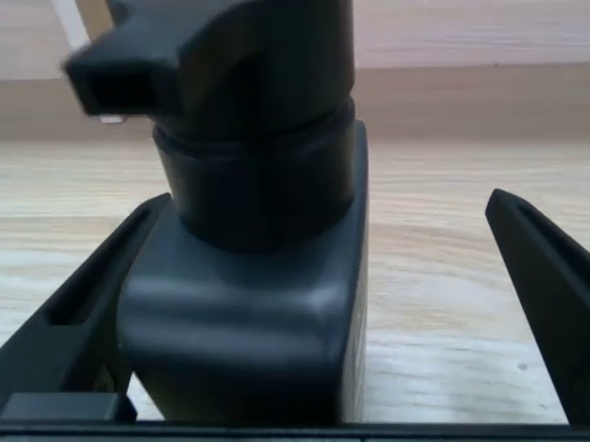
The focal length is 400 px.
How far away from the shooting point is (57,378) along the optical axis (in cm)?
6.7

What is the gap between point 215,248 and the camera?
69 millimetres

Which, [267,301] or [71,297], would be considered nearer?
[267,301]

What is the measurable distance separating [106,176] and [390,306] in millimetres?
211

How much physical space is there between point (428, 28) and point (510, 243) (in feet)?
0.902

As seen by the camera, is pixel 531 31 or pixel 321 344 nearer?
pixel 321 344

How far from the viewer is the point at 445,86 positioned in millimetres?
325

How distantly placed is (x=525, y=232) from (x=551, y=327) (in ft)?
0.081

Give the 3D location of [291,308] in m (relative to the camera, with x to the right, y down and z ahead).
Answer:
(0.000, 0.014, 0.063)

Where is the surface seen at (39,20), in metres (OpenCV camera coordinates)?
(-0.238, -0.188, 0.384)

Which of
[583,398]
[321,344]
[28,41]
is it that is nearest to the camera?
[321,344]

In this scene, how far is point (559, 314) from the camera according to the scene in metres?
0.089

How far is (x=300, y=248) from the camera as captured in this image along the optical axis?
0.230 feet

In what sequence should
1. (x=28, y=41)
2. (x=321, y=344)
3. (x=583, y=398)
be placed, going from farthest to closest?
(x=28, y=41) → (x=583, y=398) → (x=321, y=344)

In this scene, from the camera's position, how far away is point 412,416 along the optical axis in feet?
0.474

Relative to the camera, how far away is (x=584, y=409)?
0.080 m

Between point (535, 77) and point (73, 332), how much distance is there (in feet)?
1.210

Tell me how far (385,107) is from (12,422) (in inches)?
11.72

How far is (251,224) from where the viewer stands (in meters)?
0.065

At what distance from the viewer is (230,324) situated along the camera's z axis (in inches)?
2.50

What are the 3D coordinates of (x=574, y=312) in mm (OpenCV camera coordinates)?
(59, 19, 83)

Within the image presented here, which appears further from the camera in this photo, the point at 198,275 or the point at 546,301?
the point at 546,301

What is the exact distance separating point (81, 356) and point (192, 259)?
0.091ft
